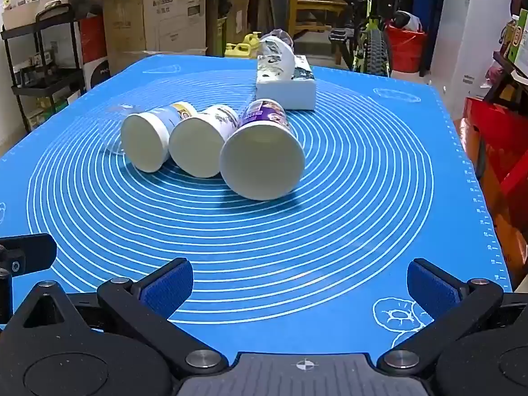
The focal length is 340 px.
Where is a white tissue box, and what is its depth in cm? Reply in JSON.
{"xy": [286, 84], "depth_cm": 47.8}
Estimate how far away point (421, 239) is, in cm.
30.7
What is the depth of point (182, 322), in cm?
22.0
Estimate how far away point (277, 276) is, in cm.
26.3
